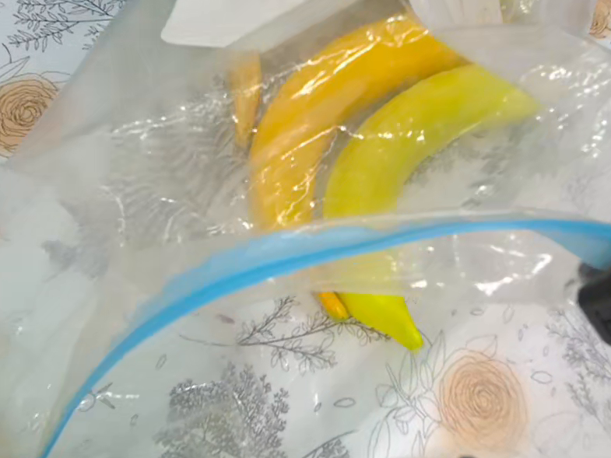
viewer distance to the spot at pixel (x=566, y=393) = 0.23 metres
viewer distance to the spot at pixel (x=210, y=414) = 0.21 metres
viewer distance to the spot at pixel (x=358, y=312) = 0.21 metres
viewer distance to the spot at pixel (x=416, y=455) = 0.22 metres
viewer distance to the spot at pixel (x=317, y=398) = 0.22 metres
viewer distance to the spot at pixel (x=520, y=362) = 0.23 metres
